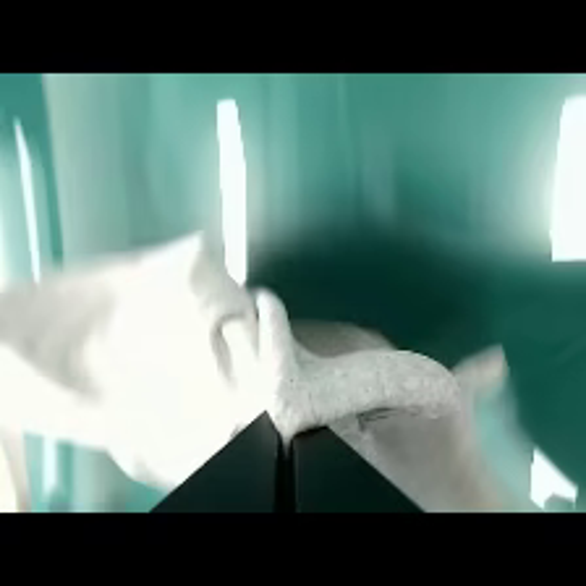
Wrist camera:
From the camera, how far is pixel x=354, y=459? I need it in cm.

12.5

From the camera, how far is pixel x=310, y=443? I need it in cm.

13.4

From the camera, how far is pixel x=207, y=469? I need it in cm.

12.1

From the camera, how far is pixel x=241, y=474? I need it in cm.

11.9

